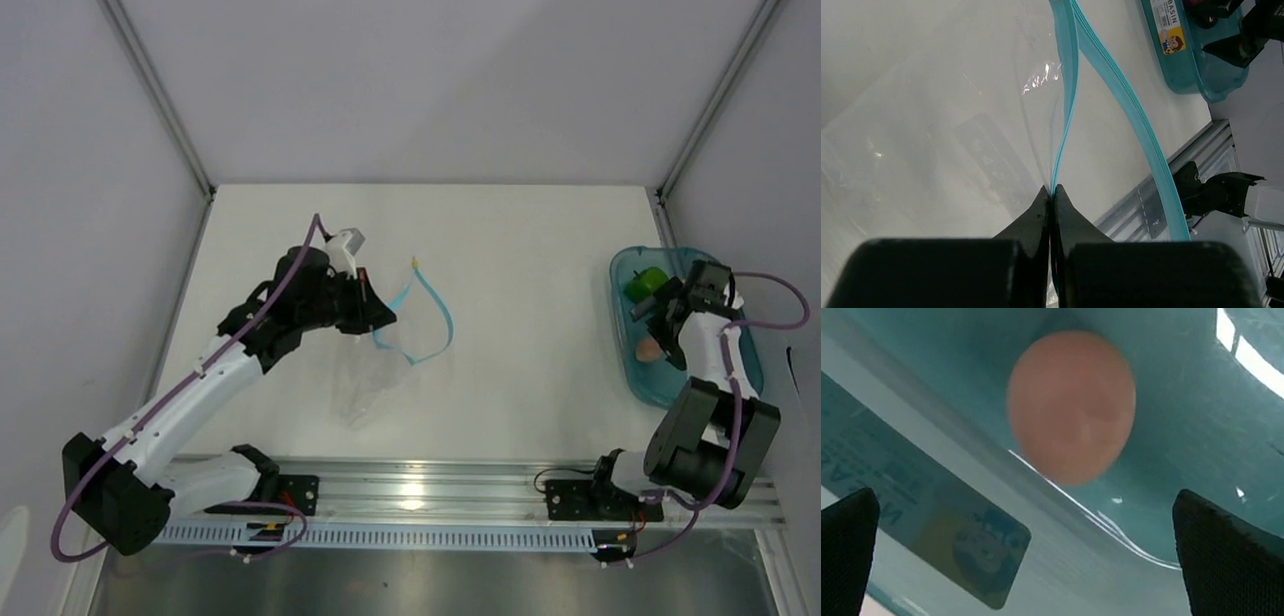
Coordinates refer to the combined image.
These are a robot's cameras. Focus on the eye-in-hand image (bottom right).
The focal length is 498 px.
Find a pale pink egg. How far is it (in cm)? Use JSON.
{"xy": [1071, 405], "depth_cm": 17.2}
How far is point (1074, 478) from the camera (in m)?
0.185
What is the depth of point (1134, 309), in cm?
18.5
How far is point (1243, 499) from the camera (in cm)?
20.7
